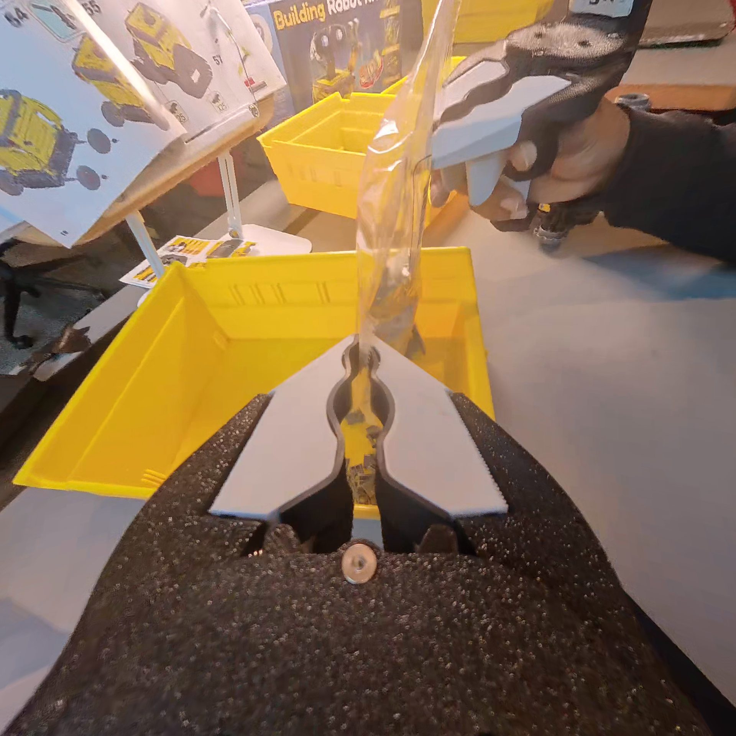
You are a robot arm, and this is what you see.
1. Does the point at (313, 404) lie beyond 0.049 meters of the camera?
yes
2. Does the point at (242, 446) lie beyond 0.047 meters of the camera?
yes
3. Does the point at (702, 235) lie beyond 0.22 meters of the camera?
yes
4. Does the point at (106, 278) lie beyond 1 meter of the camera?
yes
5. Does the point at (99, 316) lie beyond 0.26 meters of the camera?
yes
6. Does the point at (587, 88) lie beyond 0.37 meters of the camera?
no
